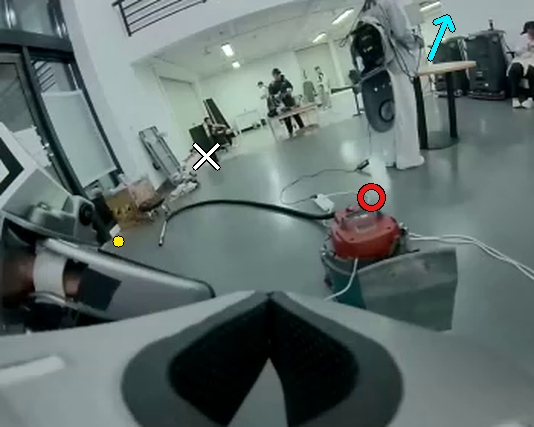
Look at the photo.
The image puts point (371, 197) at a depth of 158 cm.
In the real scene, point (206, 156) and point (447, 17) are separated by 550 cm, point to point.
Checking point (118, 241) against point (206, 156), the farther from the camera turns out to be point (206, 156).
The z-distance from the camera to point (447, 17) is 254 cm.
